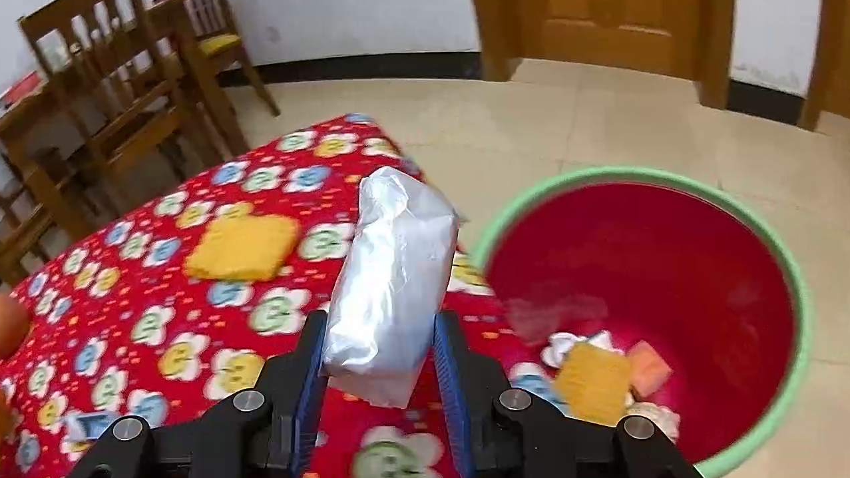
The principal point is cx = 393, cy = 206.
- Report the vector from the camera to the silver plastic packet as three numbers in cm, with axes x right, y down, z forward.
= 0.2, 1.5, 10.6
